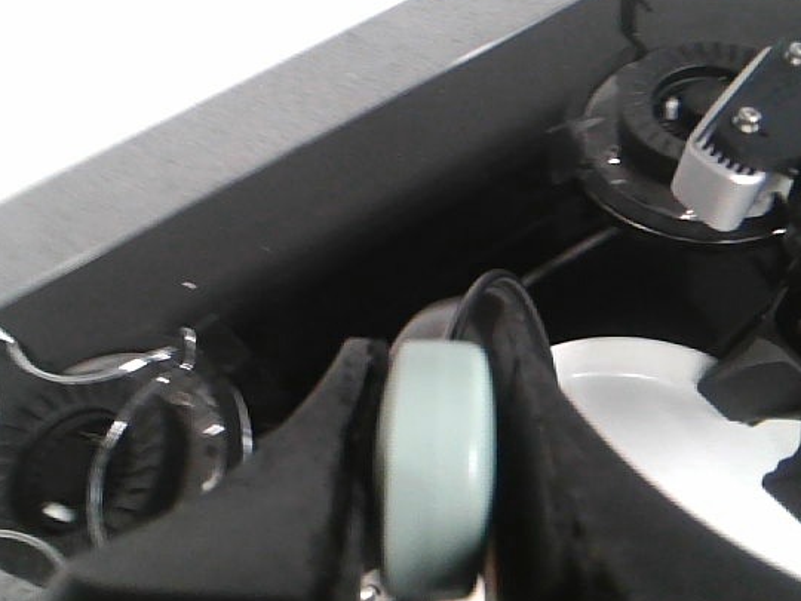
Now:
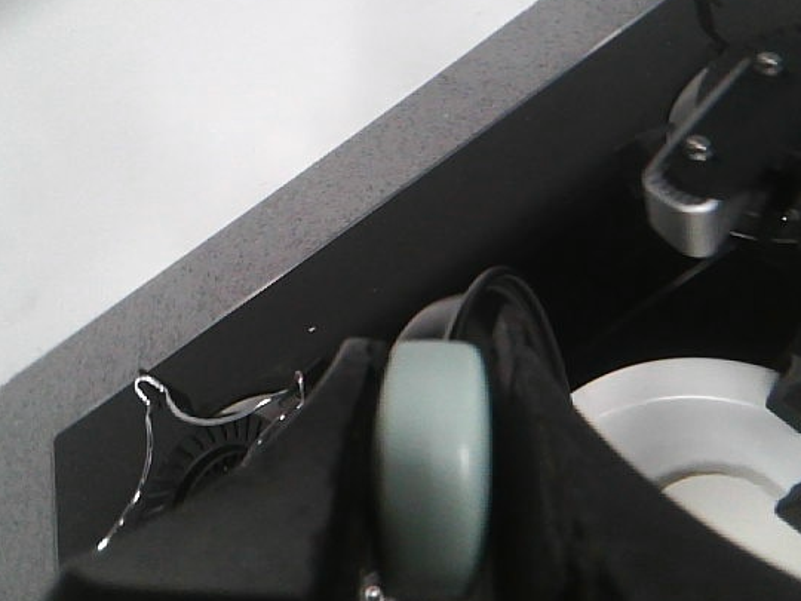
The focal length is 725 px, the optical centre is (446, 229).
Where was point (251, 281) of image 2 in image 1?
[112, 225]
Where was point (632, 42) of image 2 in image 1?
[550, 33]
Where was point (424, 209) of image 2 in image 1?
[326, 170]
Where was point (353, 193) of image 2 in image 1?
[242, 143]
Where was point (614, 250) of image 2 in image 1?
[530, 233]
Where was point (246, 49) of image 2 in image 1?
out of view
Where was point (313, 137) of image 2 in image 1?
[200, 75]
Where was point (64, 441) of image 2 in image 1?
out of view
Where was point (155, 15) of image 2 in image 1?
out of view
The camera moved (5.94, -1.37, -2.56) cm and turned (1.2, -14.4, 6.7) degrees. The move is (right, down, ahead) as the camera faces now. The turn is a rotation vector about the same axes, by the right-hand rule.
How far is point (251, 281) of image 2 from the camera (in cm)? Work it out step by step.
Same point in image 1: (112, 225)
Lens distortion: small
With the camera's turn undone = (112, 225) rotated by (-1.2, 14.4, -6.7) degrees = (316, 266)
Disparity in x = 316 - 251 = 65 px
Pixels from centre = 316 - 446 = -130 px
Depth = (focal length · move right - pixels from centre · move ahead) / disparity = (725 · 5.94 - (-130) · (-2.56)) / 65 = (4306.5 - 332.8) / 65 = 3973.7 / 65 = 61.1 cm
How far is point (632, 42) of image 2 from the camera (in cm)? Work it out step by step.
Same point in image 1: (550, 33)
Lens distortion: small
With the camera's turn undone = (550, 33) rotated by (-1.2, 14.4, -6.7) degrees = (720, 14)
Disparity in x = 720 - 632 = 88 px
Pixels from centre = 720 - 446 = 274 px
Depth = (focal length · move right - pixels from centre · move ahead) / disparity = (725 · 5.94 - 274 · (-2.56)) / 88 = (4306.5 - (-701.44)) / 88 = 5007.94 / 88 = 56.9 cm
